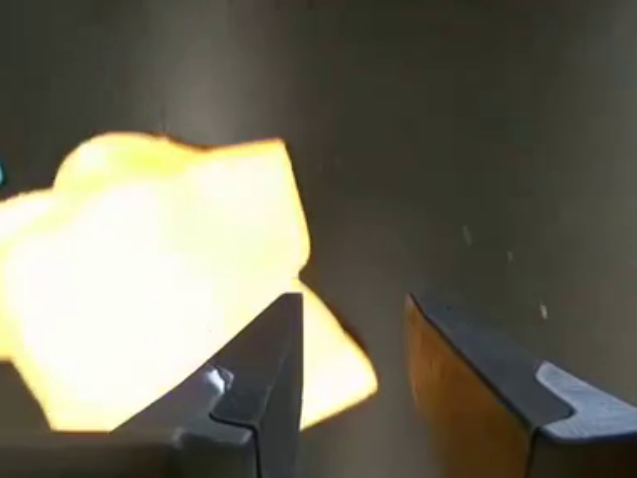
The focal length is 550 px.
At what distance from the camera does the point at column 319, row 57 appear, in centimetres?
32.2 centimetres.

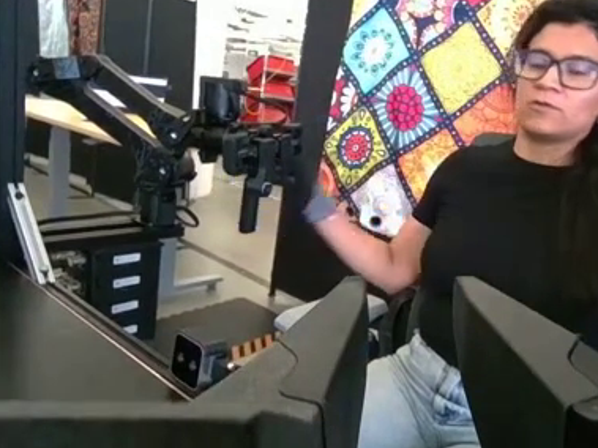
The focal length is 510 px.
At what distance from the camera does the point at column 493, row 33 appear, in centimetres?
199.6 centimetres.

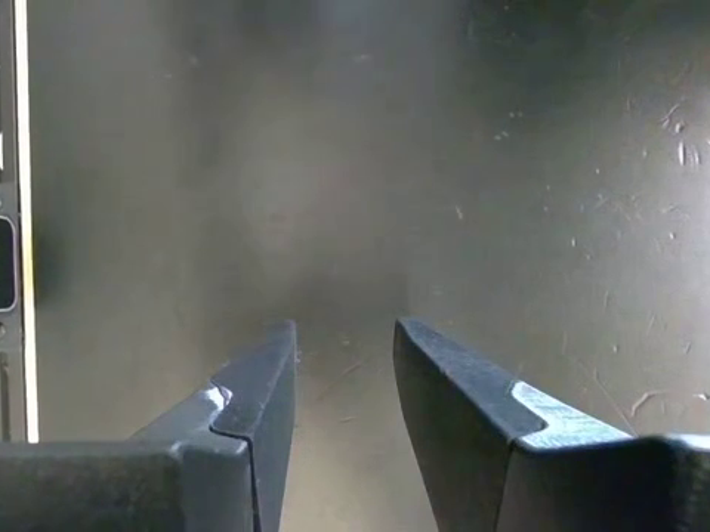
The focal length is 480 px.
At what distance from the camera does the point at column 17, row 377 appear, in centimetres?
21.2 centimetres.

